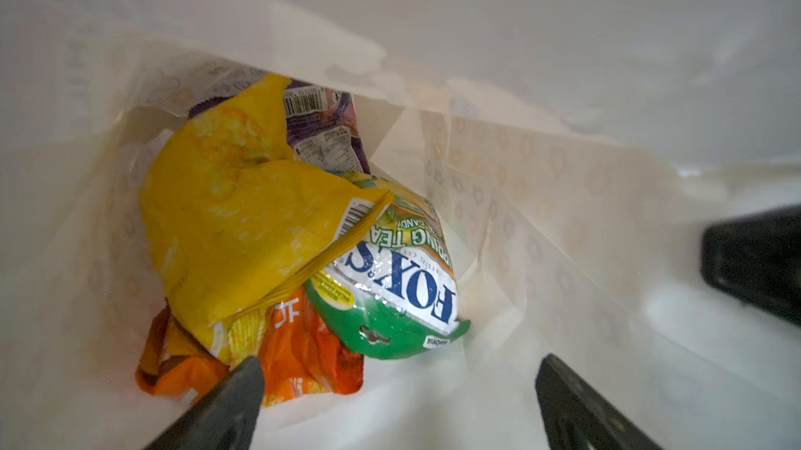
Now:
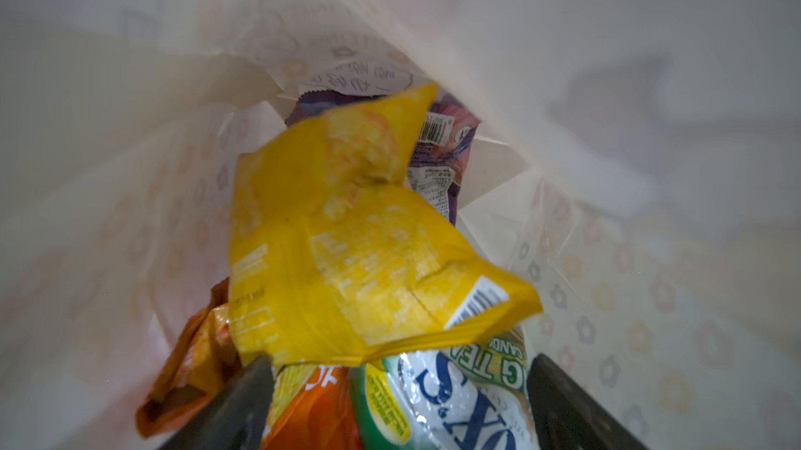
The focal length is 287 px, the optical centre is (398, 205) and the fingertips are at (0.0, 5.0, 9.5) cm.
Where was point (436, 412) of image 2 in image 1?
[366, 275]
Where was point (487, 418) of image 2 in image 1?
[403, 265]
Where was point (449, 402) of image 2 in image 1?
[374, 266]
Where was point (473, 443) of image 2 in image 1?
[399, 285]
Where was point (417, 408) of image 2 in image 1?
[353, 279]
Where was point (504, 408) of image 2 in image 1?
[414, 255]
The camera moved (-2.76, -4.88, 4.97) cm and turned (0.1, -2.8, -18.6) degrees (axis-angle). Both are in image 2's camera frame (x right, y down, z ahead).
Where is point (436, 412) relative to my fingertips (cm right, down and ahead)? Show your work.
Same point in image 1: (366, 275)
Lens distortion: small
With the camera's turn undone = (366, 275) rotated by (-0.1, 2.8, 18.6) degrees = (359, 264)
Parallax in y = 264 − 412 = -148 px
Pixels from centre = 264 − 205 = 59 px
Depth = (focal length × move down − pixels from centre × move ahead) ÷ parallax = (287 × (-4.88) − 59 × 4.97) ÷ (-148) = (-1400.56 − 293.23) ÷ (-148) = -1693.79 ÷ (-148) = 11.4 cm
Right of the camera ≈ 1.5 cm
Down from the camera ≈ 7.7 cm
Offset = (right, down, depth) − fingertips = (1.5, 7.7, 11.4) − (0.0, 5.0, 9.5) = (1.5, 2.7, 1.9) cm
Between the fingers? no
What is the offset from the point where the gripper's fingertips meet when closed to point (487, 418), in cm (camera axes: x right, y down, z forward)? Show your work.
Same point in image 1: (403, 265)
Lens distortion: small
With the camera's turn undone = (403, 265) rotated by (-0.1, 2.8, 18.6) degrees = (397, 266)
Parallax in y = 266 − 418 = -152 px
Pixels from centre = 266 − 205 = 61 px
Depth = (focal length × move down − pixels from centre × move ahead) ÷ parallax = (287 × (-4.88) − 61 × 4.97) ÷ (-152) = (-1400.56 − 303.17) ÷ (-152) = -1703.73 ÷ (-152) = 11.2 cm
Right of the camera ≈ 3.5 cm
Down from the camera ≈ 7.8 cm
Offset = (right, down, depth) − fingertips = (3.5, 7.8, 11.2) − (0.0, 5.0, 9.5) = (3.5, 2.8, 1.7) cm
Between the fingers? no
